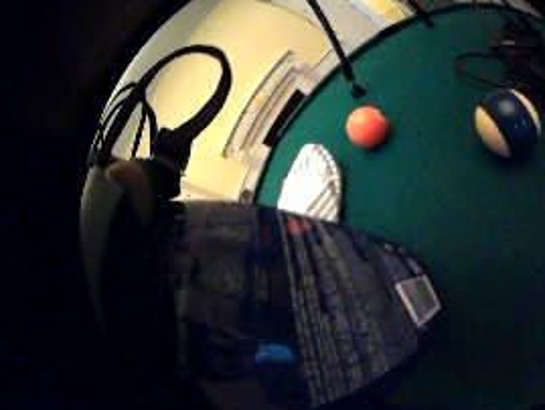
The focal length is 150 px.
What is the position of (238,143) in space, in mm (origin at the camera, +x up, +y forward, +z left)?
(1186, 2985, 720)

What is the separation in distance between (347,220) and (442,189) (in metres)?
0.14

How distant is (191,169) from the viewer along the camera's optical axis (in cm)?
306.9

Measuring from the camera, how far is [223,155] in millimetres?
3049

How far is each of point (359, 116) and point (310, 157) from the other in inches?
4.30

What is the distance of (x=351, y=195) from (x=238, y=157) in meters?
3.09

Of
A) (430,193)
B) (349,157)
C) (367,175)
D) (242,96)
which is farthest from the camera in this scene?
(242,96)

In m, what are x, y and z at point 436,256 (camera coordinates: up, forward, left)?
(-0.043, 0.073, -0.131)

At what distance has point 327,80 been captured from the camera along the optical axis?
0.76 metres

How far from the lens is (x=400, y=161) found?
5.58 inches

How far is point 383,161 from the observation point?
16.9 cm

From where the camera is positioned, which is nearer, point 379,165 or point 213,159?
point 379,165

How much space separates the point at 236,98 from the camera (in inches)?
109.69

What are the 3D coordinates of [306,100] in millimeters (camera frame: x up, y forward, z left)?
(739, 948, -188)

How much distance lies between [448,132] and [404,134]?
0.07 m

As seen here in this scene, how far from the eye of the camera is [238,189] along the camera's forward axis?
3.13m

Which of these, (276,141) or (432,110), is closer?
(432,110)

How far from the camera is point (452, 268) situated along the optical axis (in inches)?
2.18

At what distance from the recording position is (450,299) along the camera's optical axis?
0.155 ft

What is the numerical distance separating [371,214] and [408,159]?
0.09 metres

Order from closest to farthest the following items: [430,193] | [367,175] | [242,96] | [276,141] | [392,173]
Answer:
[430,193], [392,173], [367,175], [276,141], [242,96]

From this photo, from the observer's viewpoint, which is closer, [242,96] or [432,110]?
[432,110]

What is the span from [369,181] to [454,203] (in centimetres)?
12.2
